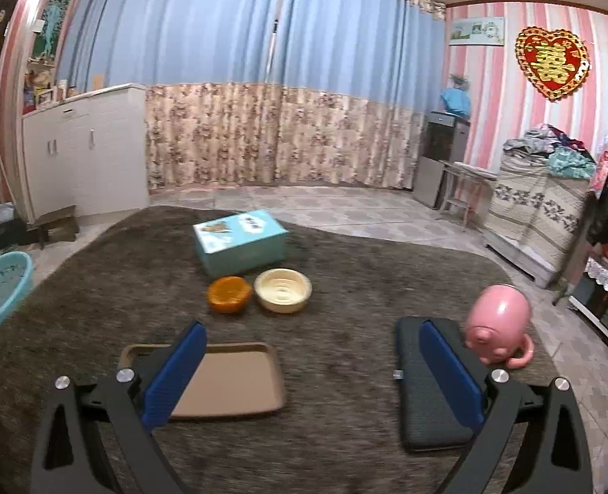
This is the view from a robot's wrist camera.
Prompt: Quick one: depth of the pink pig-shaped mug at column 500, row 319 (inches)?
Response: 8.2 inches

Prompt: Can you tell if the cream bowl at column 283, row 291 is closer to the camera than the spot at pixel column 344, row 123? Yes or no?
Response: yes

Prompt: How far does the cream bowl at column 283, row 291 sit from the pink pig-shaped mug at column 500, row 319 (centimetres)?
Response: 24.7 centimetres

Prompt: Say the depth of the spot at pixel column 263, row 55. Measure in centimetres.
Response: 175.7 centimetres

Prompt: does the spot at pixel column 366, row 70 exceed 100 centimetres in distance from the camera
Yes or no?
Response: yes

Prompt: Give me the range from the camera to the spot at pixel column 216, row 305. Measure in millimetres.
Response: 258 millimetres

